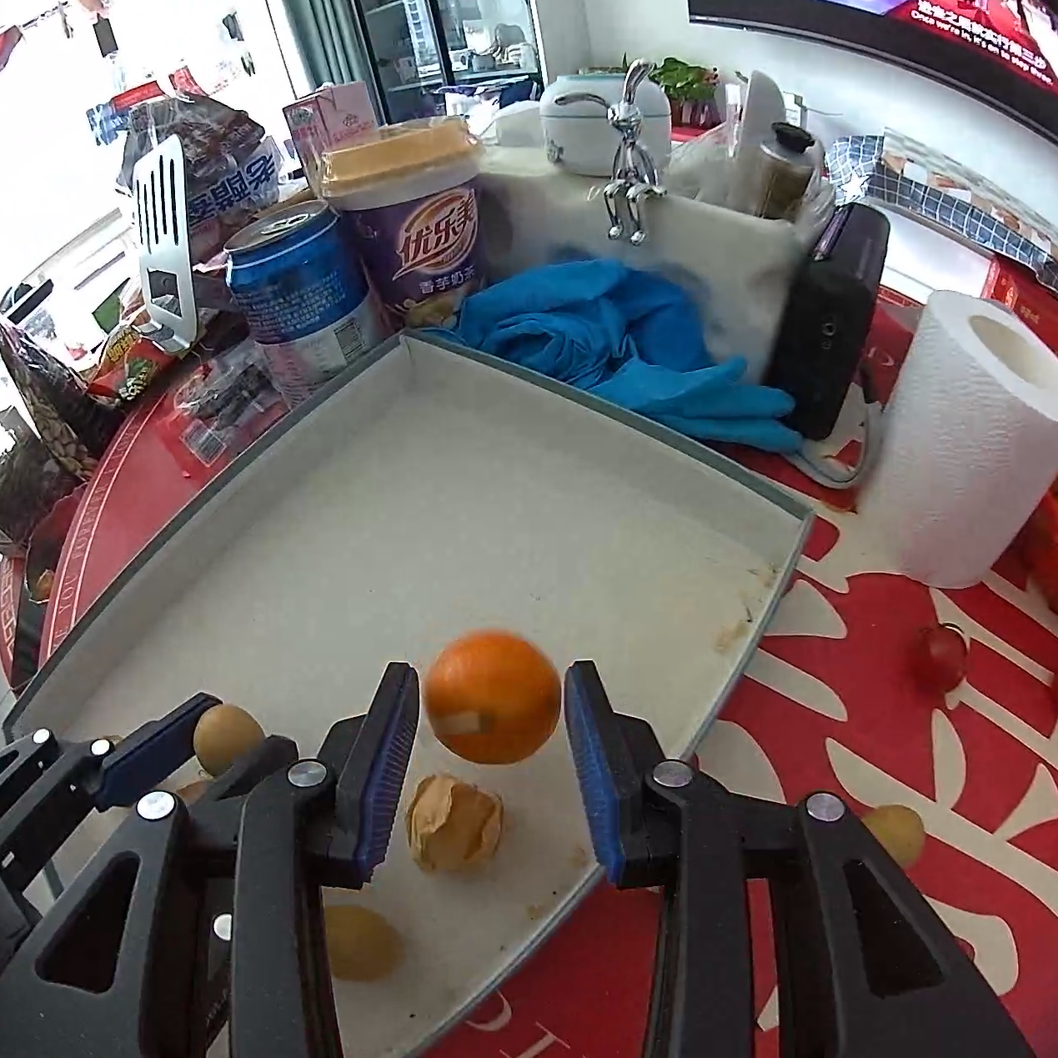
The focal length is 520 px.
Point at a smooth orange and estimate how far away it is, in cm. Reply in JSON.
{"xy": [493, 696], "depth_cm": 12.8}
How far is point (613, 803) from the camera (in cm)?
7.1
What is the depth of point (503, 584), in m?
0.190
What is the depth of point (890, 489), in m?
0.158
